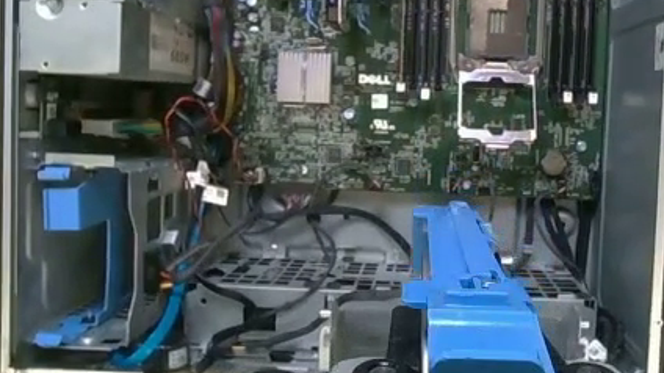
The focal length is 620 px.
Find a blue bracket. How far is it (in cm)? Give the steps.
Location: (484, 333)
Edges: (427, 361), (544, 339)
Apparent size = sqrt((544 - 427)^2 + (361 - 339)^2) = 119 px
Actual size: about 2.1 cm
Distance from the camera = focal length * actual size / apparent size = 620 * 2.1 / 119 = 10.9 cm
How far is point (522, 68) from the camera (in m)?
0.516
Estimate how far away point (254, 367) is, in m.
0.412
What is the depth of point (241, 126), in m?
0.522
